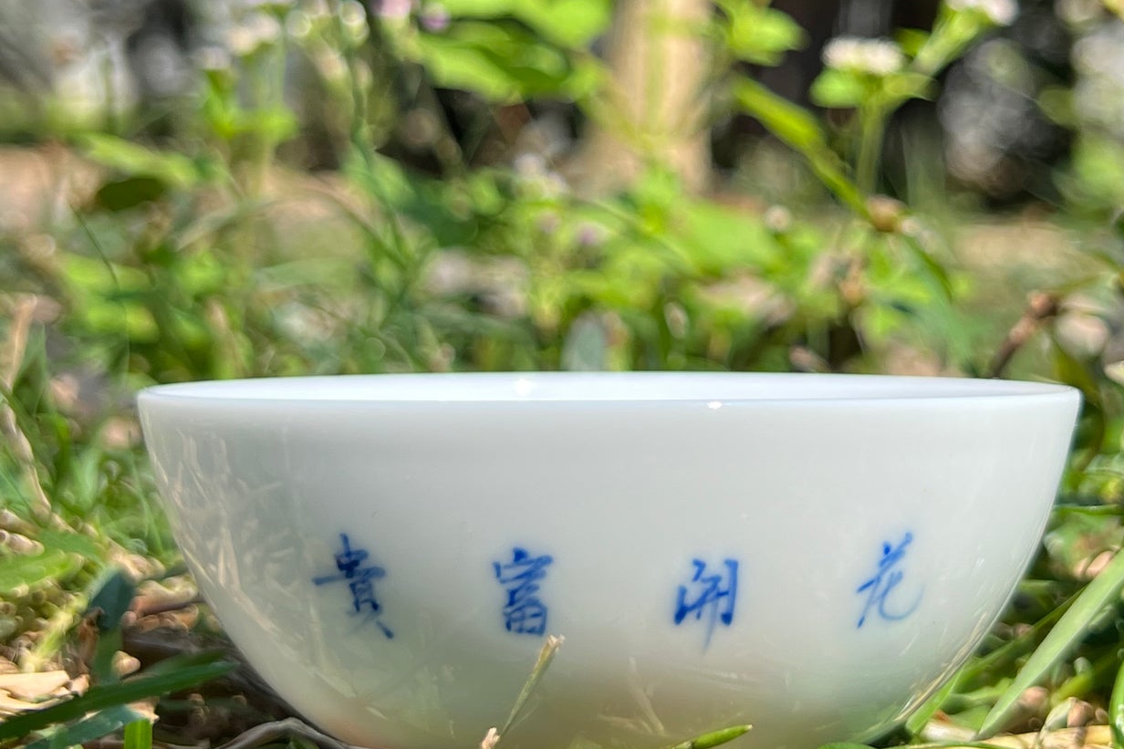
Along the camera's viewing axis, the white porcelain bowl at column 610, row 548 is 141 millimeters out.
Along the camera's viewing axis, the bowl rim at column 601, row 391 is 188 millimeters out.
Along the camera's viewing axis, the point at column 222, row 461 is 146 millimeters out.
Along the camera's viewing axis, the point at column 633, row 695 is 145 millimeters out.
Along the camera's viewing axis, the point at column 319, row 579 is 145 millimeters out.
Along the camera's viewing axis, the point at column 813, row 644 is 146 millimeters out.
